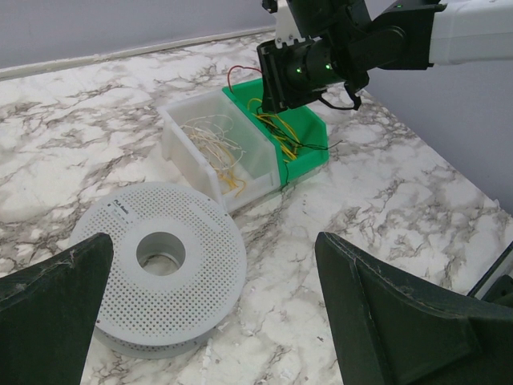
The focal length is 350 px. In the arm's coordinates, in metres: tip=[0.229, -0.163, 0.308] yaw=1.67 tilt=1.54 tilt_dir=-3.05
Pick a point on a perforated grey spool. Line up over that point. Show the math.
Perforated grey spool: at (162, 312)
Going straight down, the gripper lands at: (163, 378)
Error right in the image ≈ -0.012 m
Error up in the image ≈ 0.048 m
Image right, in the arm's axes = (cos(yaw), sin(yaw)) = (cos(1.67), sin(1.67)) = (-0.099, 0.995)
Image up, in the arm's axes = (-sin(yaw), cos(yaw)) = (-0.995, -0.099)
Move = error right · image right + error up · image up = -0.012 · (-0.099, 0.995) + 0.048 · (-0.995, -0.099) = (-0.047, -0.017) m
Goal = tip + move = (0.229, -0.163) + (-0.047, -0.017) = (0.182, -0.180) m
Distance to move = √((-0.047)² + (-0.017)²) = 0.050 m
Lined up already (within 0.02 m)? 0.050 ≥ 0.02, so no
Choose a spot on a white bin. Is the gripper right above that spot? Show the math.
White bin: at (256, 168)
Going straight down, the gripper lands at: (163, 378)
Error right in the image ≈ 0.110 m
Error up in the image ≈ 0.304 m
Image right, in the arm's axes = (cos(yaw), sin(yaw)) = (cos(1.67), sin(1.67)) = (-0.099, 0.995)
Image up, in the arm's axes = (-sin(yaw), cos(yaw)) = (-0.995, -0.099)
Move = error right · image right + error up · image up = 0.110 · (-0.099, 0.995) + 0.304 · (-0.995, -0.099) = (-0.313, 0.079) m
Goal = tip + move = (0.229, -0.163) + (-0.313, 0.079) = (-0.084, -0.084) m
Distance to move = √((-0.313)² + 0.079²) = 0.323 m
Lined up (within 0.02 m)? 0.323 ≥ 0.02, so no
